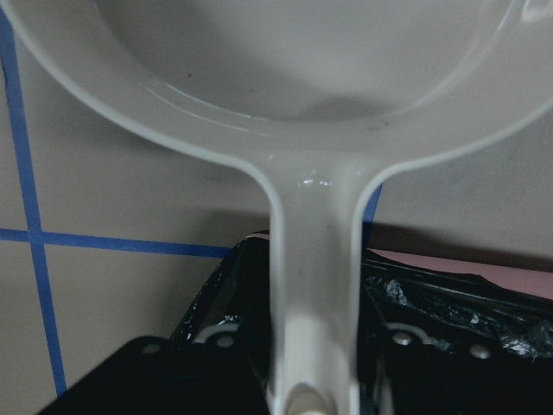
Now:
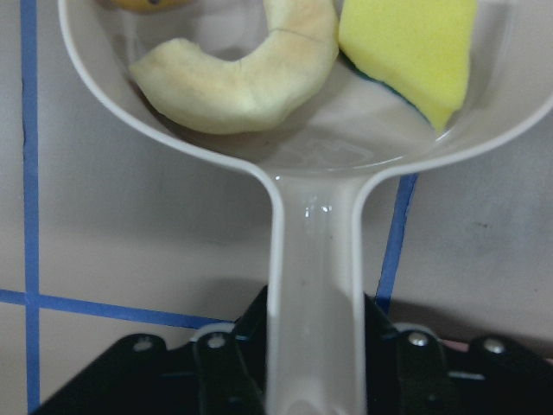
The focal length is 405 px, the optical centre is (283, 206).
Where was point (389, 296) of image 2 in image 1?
[371, 219]
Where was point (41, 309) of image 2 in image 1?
[46, 245]
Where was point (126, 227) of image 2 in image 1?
[121, 166]
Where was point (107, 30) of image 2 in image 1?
out of view
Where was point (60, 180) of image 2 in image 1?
[48, 121]
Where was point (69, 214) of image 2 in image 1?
[62, 155]
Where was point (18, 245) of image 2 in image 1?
[14, 187]
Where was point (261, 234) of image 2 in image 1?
hidden
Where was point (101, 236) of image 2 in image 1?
[97, 175]
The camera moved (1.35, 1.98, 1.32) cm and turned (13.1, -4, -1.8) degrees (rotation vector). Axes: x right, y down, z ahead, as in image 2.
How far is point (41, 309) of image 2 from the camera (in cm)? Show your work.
In image 1: (46, 245)
Lens distortion: small
With the camera's turn undone = (46, 245) rotated by (-13.1, 4, 1.8) degrees = (70, 332)
Disparity in x = 70 - 41 = 29 px
Pixels from centre = 70 - 283 = -213 px
Depth = (focal length * move right - pixels from centre * move ahead) / disparity = (405 * 1.35 - (-213) * 1.32) / 29 = (546.75 - (-281.16)) / 29 = 827.91 / 29 = 28.5 cm
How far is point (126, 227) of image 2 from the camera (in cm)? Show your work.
In image 1: (121, 166)
Lens distortion: small
With the camera's turn undone = (121, 166) rotated by (-13.1, 4, 1.8) degrees = (153, 254)
Disparity in x = 153 - 126 = 27 px
Pixels from centre = 153 - 283 = -130 px
Depth = (focal length * move right - pixels from centre * move ahead) / disparity = (405 * 1.35 - (-130) * 1.32) / 27 = (546.75 - (-171.6)) / 27 = 718.35 / 27 = 26.6 cm
